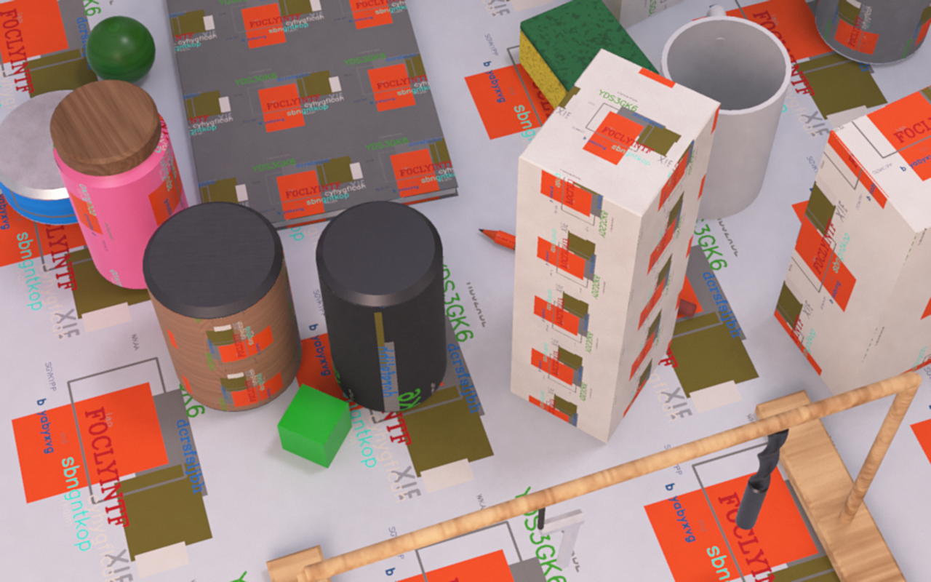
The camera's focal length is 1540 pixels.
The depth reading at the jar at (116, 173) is 32.6 inches.
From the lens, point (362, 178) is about 37.6 inches away.
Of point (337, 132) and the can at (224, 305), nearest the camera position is the can at (224, 305).
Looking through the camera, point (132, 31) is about 38.6 inches away.
